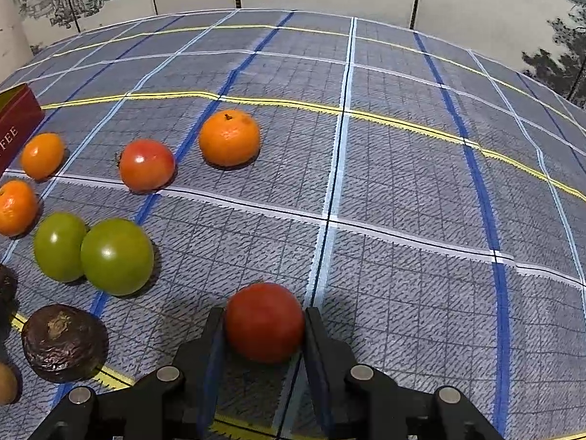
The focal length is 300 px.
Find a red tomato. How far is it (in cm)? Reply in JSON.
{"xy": [264, 317], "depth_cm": 10.2}
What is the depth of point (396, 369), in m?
0.112
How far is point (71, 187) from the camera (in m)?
0.186
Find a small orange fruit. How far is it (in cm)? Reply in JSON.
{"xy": [229, 137], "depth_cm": 16.4}
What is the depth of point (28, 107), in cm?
22.9
